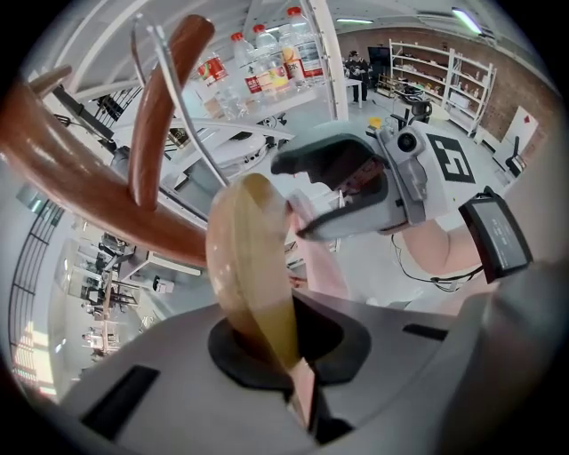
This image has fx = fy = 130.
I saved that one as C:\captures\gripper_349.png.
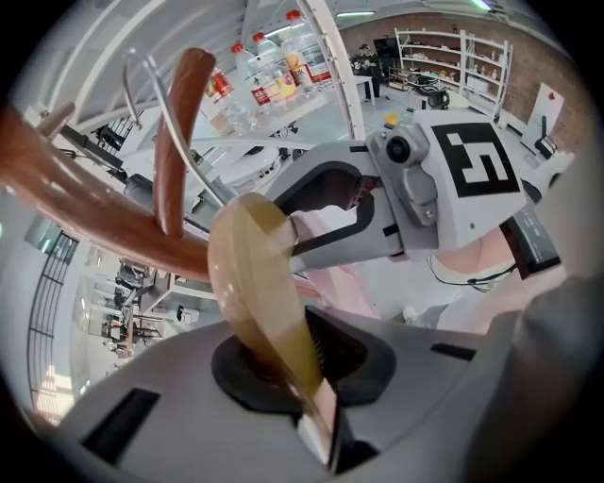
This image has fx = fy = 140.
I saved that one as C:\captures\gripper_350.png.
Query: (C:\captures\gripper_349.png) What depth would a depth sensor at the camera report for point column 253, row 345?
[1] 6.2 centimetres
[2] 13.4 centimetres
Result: 1
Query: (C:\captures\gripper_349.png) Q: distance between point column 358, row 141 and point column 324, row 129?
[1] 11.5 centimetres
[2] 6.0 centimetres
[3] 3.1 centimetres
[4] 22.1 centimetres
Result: 3
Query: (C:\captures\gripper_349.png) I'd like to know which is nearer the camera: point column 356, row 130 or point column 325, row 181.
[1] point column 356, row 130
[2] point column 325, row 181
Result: 1
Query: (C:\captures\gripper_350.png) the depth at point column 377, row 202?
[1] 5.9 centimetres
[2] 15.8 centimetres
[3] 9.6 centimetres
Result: 3
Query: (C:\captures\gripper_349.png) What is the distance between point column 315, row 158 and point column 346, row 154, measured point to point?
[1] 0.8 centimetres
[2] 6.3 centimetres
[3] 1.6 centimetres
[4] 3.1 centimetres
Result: 4
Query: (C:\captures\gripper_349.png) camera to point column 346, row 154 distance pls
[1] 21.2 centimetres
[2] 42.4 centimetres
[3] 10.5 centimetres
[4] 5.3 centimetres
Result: 3
